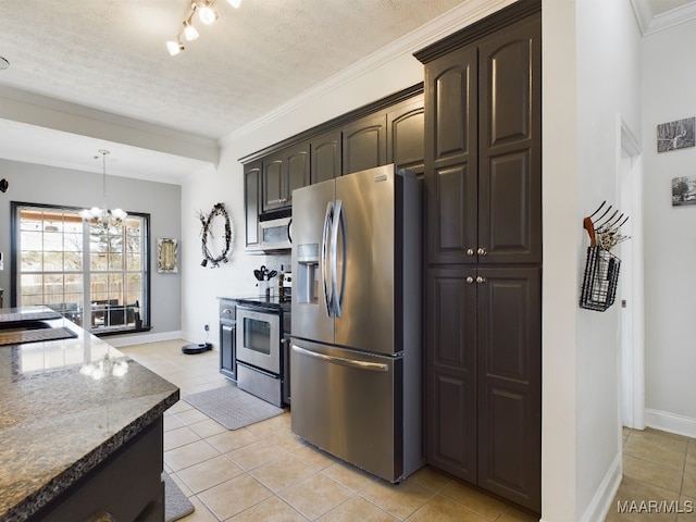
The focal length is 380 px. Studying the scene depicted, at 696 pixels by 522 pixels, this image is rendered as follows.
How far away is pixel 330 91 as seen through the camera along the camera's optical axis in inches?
146

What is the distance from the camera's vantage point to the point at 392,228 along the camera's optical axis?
2158 millimetres

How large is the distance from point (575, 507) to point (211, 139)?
5534 mm

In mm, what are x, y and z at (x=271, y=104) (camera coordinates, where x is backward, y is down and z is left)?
(-4215, -1749, 859)

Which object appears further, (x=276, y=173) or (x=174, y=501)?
(x=276, y=173)

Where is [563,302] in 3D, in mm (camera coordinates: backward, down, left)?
(-1714, 191, -984)

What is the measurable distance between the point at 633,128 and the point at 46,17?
4287 mm

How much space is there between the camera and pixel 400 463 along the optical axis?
2.17 m

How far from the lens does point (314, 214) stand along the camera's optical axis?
8.60ft

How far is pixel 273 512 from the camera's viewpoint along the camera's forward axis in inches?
77.6

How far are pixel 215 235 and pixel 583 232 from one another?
16.0 feet

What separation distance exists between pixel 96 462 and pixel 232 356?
3532 mm

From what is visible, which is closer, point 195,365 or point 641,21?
point 641,21

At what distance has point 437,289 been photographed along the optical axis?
226 cm

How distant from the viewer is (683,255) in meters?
2.81

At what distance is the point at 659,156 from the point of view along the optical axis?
2900 mm

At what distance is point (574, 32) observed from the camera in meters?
1.71

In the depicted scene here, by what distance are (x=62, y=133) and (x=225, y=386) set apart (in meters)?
3.32

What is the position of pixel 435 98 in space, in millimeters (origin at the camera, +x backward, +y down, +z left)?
(-2268, -980, -528)

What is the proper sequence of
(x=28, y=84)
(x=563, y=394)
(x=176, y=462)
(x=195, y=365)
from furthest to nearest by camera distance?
(x=195, y=365) > (x=28, y=84) > (x=176, y=462) > (x=563, y=394)

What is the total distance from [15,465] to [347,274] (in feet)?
6.01

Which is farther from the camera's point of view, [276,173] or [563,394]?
[276,173]

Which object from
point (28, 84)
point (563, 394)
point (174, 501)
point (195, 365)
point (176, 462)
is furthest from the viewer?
point (195, 365)
